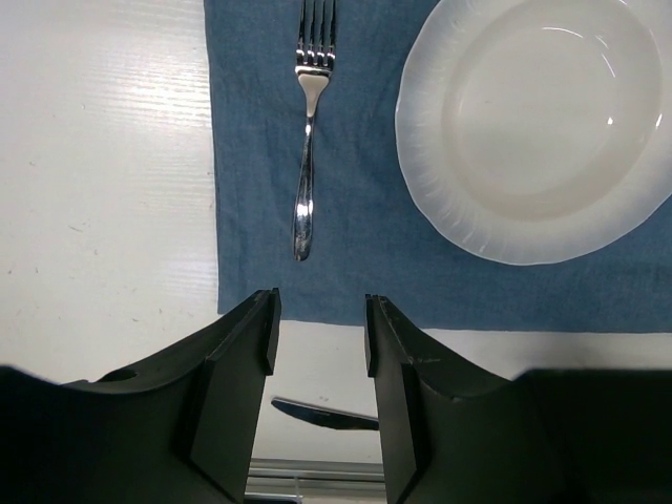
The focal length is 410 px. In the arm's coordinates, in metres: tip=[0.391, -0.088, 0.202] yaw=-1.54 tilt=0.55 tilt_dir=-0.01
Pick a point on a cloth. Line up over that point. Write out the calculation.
Cloth: at (374, 244)
Going straight down, the gripper lands at: (323, 200)
Error right in the picture ≈ 0.041 m
Error up in the picture ≈ -0.036 m
Picture right, in the arm's axes = (cos(yaw), sin(yaw)) = (cos(-1.54), sin(-1.54)) = (0.031, -1.000)
Picture up, in the arm's axes = (-sin(yaw), cos(yaw)) = (1.000, 0.031)
Move = error right * picture right + error up * picture up = 0.041 * (0.031, -1.000) + (-0.036) * (1.000, 0.031) = (-0.035, -0.042) m
New position = tip + move = (0.391, -0.088) + (-0.035, -0.042) = (0.356, -0.130) m
Length of the move = sqrt((-0.035)^2 + (-0.042)^2) = 0.055 m
Lined up before the move (within 0.02 m)? 0.055 >= 0.02, so no
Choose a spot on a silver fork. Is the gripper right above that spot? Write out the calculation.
Silver fork: at (313, 68)
Going straight down, the gripper lands at: (323, 200)
Error right in the picture ≈ -0.007 m
Error up in the picture ≈ 0.093 m
Picture right, in the arm's axes = (cos(yaw), sin(yaw)) = (cos(-1.54), sin(-1.54)) = (0.031, -1.000)
Picture up, in the arm's axes = (-sin(yaw), cos(yaw)) = (1.000, 0.031)
Move = error right * picture right + error up * picture up = -0.007 * (0.031, -1.000) + 0.093 * (1.000, 0.031) = (0.093, 0.010) m
New position = tip + move = (0.391, -0.088) + (0.093, 0.010) = (0.484, -0.078) m
Length of the move = sqrt(0.093^2 + 0.010^2) = 0.094 m
Lined up (within 0.02 m)? 0.094 >= 0.02, so no
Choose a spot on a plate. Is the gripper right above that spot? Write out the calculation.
Plate: at (532, 125)
Going straight down, the gripper lands at: (323, 200)
Error right in the picture ≈ 0.151 m
Error up in the picture ≈ 0.057 m
Picture right, in the arm's axes = (cos(yaw), sin(yaw)) = (cos(-1.54), sin(-1.54)) = (0.031, -1.000)
Picture up, in the arm's axes = (-sin(yaw), cos(yaw)) = (1.000, 0.031)
Move = error right * picture right + error up * picture up = 0.151 * (0.031, -1.000) + 0.057 * (1.000, 0.031) = (0.062, -0.149) m
New position = tip + move = (0.391, -0.088) + (0.062, -0.149) = (0.453, -0.237) m
Length of the move = sqrt(0.062^2 + (-0.149)^2) = 0.161 m
Lined up (within 0.02 m)? 0.161 >= 0.02, so no
